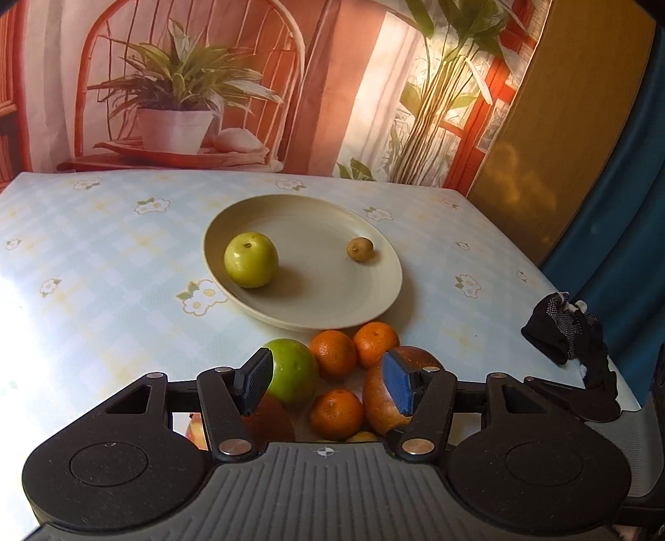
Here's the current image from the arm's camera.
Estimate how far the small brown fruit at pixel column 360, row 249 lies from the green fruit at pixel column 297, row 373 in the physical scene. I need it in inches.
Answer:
about 6.8 in
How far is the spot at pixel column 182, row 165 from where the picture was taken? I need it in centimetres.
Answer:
about 49.6 cm
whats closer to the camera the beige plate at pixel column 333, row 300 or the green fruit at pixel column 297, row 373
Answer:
the green fruit
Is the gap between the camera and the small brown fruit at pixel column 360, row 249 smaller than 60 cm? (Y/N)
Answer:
Y
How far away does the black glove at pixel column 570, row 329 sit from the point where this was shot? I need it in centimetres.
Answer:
about 32.7 cm
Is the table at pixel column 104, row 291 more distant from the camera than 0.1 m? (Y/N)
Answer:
Y
